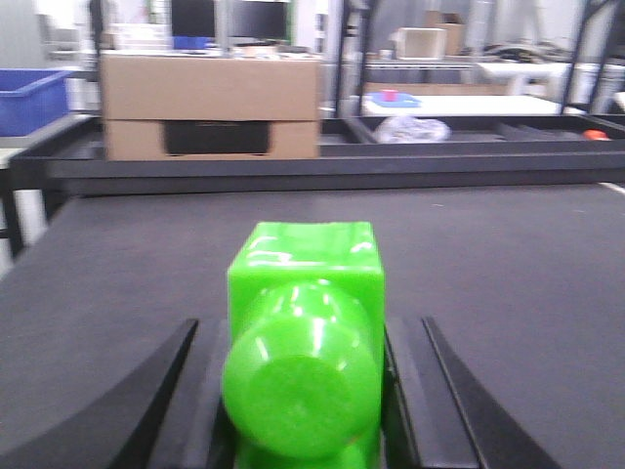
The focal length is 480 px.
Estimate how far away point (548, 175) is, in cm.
115.6
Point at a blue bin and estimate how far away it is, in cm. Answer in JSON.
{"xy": [34, 98], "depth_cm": 150.5}
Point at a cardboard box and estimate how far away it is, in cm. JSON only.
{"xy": [210, 102], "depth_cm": 100.3}
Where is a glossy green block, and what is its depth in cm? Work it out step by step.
Location: (305, 322)
Edges: (229, 345), (384, 345)
Size in pixels = 384 − 229 = 155 px
Physical size ≈ 3.1 cm
Depth = focal length × physical size / size in pixels = 480 × 3.1 / 155 = 9.6 cm
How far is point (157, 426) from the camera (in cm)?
8.2
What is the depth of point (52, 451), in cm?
6.8
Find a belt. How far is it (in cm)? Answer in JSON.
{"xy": [507, 264], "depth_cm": 79.5}
